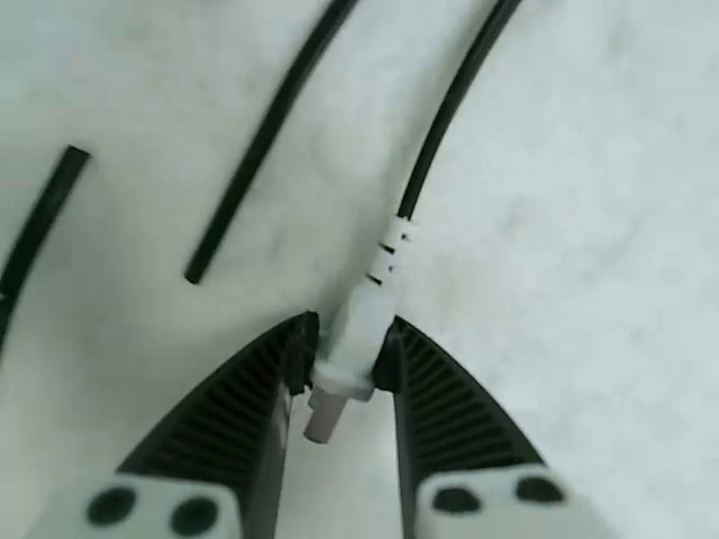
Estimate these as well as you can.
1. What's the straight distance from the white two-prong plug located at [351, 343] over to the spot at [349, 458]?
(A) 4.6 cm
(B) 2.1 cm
A
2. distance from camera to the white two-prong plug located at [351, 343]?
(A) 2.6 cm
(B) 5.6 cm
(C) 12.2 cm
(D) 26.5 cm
C
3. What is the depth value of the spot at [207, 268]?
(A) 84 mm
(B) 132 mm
B
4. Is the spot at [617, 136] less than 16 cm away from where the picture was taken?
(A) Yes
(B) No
A
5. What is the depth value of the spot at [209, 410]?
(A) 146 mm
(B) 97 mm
B
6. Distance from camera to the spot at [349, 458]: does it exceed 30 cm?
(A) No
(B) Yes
A
